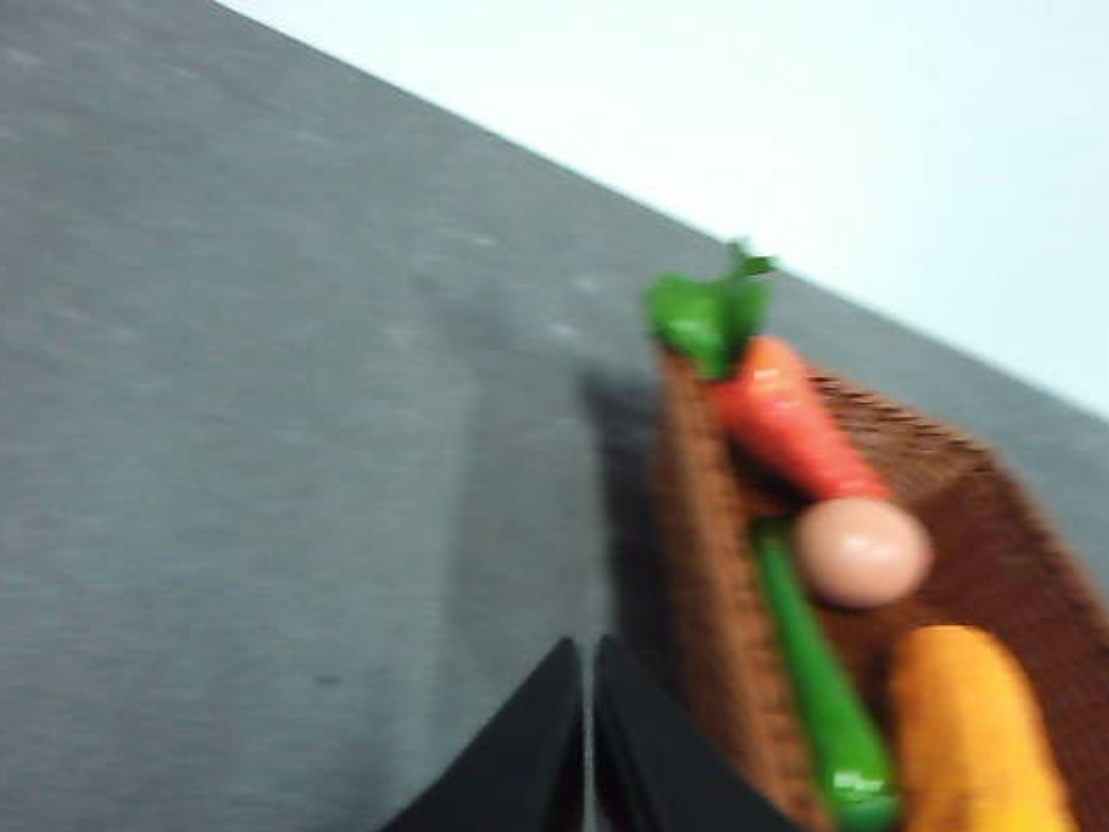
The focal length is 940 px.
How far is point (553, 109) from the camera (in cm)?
70.3
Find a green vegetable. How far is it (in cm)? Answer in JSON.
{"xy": [705, 320], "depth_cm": 37.9}
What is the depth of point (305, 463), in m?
0.325
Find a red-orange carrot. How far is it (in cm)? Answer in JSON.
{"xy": [774, 413], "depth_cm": 38.5}
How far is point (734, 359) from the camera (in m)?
0.387
